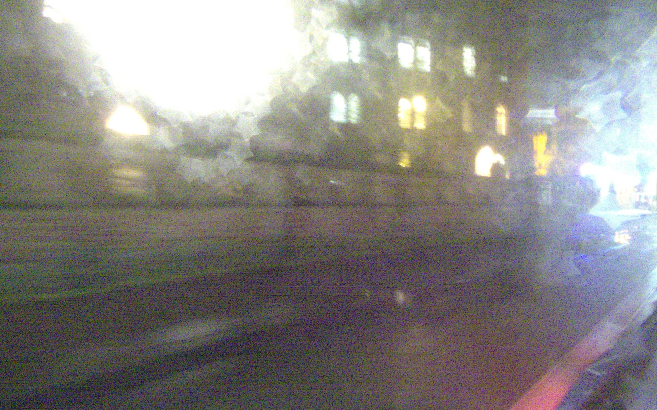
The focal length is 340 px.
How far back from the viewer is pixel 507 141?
2534cm

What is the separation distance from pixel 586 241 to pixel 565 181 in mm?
16157

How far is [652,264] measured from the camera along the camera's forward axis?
326 inches

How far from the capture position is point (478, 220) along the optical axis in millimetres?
12440

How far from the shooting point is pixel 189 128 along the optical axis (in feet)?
64.2

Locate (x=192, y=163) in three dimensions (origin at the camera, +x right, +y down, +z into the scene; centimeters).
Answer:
(-227, -63, 584)

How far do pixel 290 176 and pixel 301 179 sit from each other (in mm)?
459

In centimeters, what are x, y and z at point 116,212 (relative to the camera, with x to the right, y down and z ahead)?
(-309, 16, 505)

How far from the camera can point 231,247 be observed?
624cm

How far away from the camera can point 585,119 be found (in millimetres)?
37696

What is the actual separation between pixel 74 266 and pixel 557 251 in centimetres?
1182

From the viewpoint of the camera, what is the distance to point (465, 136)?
2488cm

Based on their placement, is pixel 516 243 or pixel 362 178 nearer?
pixel 362 178

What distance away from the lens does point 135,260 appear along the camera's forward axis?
521cm

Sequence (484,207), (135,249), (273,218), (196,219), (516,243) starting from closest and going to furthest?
(135,249) → (196,219) → (273,218) → (516,243) → (484,207)

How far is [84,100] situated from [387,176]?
6.65 metres

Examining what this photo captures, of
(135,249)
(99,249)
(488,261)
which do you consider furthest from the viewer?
(488,261)

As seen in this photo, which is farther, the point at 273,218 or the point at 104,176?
the point at 273,218

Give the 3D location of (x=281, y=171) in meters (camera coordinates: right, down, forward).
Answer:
(-0.86, -0.57, 6.85)

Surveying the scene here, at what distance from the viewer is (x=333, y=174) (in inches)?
309

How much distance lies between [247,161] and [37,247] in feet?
10.9

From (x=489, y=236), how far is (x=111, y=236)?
11.9 meters
